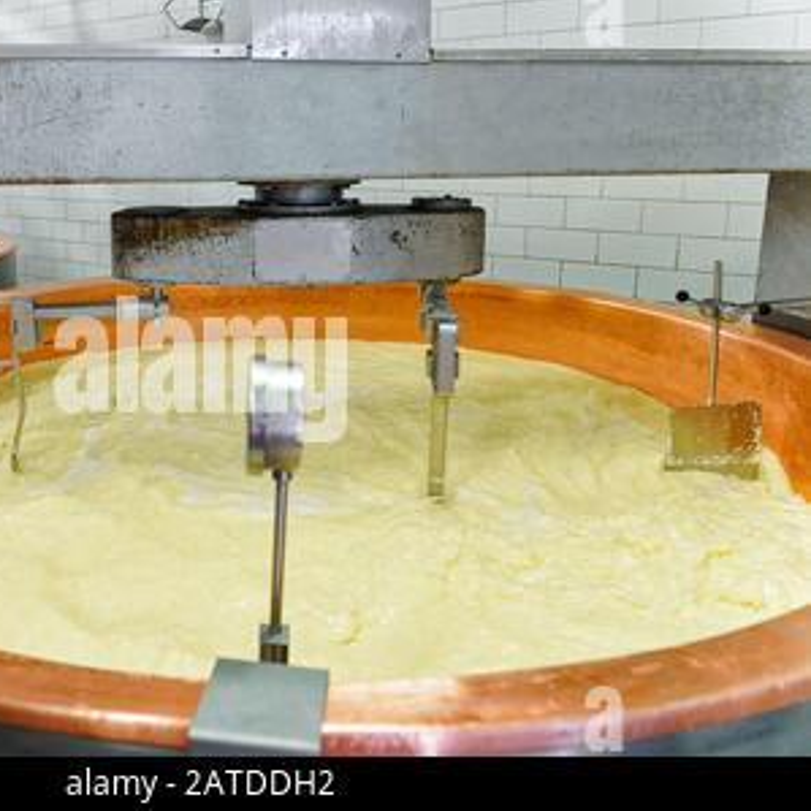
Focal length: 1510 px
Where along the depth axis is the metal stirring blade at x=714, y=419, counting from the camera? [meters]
3.01 m
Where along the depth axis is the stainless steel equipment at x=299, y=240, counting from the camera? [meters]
2.60 m
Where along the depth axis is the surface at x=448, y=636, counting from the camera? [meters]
2.40 m
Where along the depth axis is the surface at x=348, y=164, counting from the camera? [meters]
2.48 m
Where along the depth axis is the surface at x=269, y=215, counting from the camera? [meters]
2.62 m
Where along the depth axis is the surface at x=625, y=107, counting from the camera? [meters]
2.54 m
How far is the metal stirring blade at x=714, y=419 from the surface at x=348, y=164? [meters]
1.03 m
